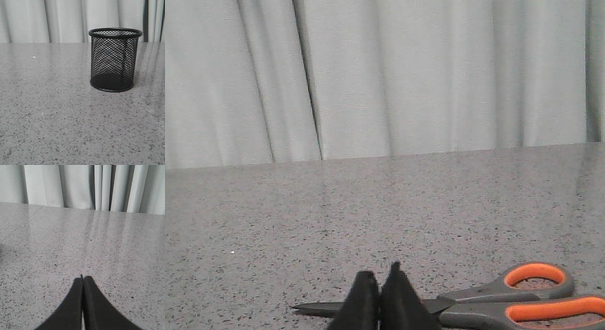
Query: Depth to the scissors at pixel (x=505, y=304), please. Use inches. Answer in JSON.
Result: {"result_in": 10.0}
Query: Align with the scissors at pixel (x=505, y=304): left or right? Answer in JSON.
Result: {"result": "right"}
Query: Identify whether the end effector should move up or down in the wrist image to point at the scissors at pixel (x=505, y=304). Answer in JSON.
Result: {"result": "down"}
